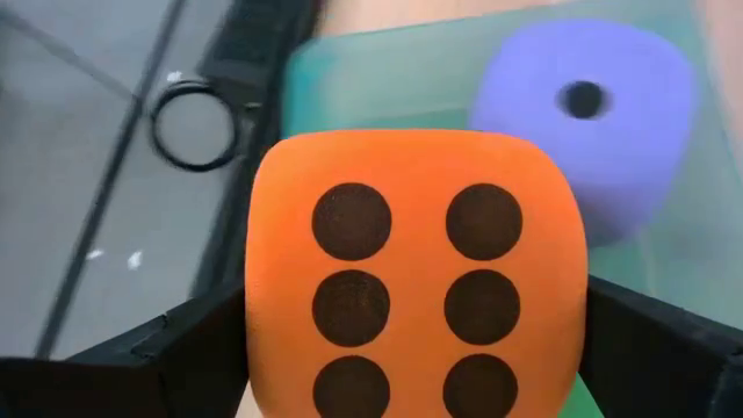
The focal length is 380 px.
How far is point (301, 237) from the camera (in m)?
0.076
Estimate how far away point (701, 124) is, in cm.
20.2
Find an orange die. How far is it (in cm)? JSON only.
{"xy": [416, 261], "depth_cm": 7.7}
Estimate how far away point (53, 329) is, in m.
1.206
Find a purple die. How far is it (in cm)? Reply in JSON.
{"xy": [555, 77], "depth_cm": 14.2}
